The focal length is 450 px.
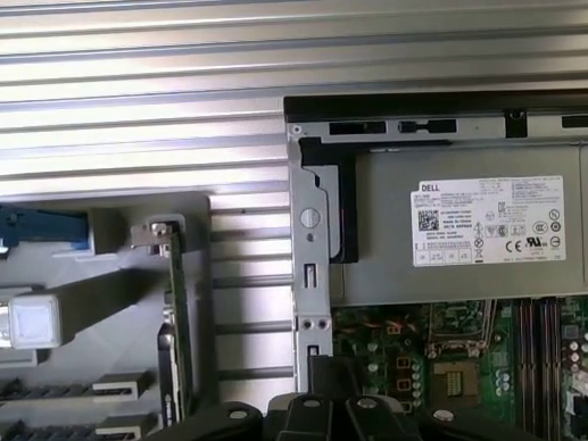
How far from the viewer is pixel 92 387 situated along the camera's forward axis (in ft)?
1.19

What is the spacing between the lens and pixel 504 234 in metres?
0.22

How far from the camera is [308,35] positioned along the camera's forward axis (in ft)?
1.23

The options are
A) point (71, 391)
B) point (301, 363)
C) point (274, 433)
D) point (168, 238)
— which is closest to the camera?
point (274, 433)

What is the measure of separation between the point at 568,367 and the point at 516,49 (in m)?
0.27

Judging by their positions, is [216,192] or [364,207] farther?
[216,192]

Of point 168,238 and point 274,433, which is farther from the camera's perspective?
point 168,238

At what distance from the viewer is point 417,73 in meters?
0.38

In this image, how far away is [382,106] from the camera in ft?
0.69

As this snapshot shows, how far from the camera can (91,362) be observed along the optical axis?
1.208 ft

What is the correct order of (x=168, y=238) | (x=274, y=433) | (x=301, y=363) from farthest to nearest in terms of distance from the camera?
(x=168, y=238), (x=301, y=363), (x=274, y=433)

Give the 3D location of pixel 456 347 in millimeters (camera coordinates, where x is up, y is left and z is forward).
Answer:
(-103, -132, 359)

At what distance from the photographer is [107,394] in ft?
1.15

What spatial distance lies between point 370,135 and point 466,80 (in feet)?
0.69

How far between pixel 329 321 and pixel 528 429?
0.876ft

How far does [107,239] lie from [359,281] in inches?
8.82

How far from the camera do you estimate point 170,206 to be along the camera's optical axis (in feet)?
1.22

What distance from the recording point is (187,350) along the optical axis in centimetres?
32.8

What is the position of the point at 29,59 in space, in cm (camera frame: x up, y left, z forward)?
(13.5, 22.2, 37.9)

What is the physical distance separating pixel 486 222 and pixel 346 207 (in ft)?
0.24

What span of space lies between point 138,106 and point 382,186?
24.6cm

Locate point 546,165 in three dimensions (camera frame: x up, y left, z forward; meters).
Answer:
(0.027, -0.126, 0.222)
